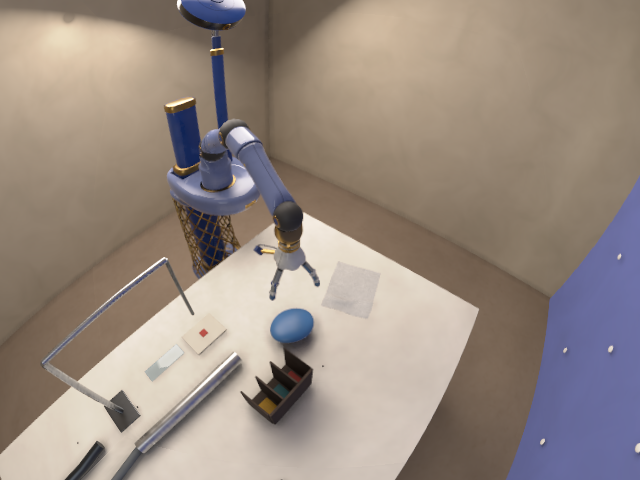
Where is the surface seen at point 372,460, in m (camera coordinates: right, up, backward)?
(0.153, -0.644, -0.668)

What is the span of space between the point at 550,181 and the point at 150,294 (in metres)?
2.98

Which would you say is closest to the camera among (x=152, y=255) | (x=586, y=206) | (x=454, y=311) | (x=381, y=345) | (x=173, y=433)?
(x=173, y=433)

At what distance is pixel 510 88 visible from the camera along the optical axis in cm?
143.3

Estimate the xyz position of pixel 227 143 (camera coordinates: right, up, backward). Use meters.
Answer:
(-0.260, 0.272, -0.759)

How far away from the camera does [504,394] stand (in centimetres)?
142.3

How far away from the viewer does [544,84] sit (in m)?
1.26

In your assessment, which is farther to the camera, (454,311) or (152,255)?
(152,255)

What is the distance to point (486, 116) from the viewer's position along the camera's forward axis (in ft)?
5.43

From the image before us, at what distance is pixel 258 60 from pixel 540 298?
339.2 cm

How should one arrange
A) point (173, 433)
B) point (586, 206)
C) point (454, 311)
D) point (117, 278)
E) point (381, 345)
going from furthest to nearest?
point (117, 278), point (586, 206), point (454, 311), point (381, 345), point (173, 433)

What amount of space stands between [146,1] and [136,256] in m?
1.99

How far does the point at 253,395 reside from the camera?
0.80 metres

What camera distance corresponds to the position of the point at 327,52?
2.10m

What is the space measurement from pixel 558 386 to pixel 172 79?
2894 mm

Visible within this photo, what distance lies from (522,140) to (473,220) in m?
0.80

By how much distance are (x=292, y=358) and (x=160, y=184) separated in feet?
6.92

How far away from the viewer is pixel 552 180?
1.56m

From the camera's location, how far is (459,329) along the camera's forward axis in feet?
3.28

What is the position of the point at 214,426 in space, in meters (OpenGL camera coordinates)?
(-0.318, -0.563, -0.710)

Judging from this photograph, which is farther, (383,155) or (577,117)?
(383,155)

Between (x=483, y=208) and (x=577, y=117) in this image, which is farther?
(x=483, y=208)

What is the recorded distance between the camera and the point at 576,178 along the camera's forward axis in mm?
1420
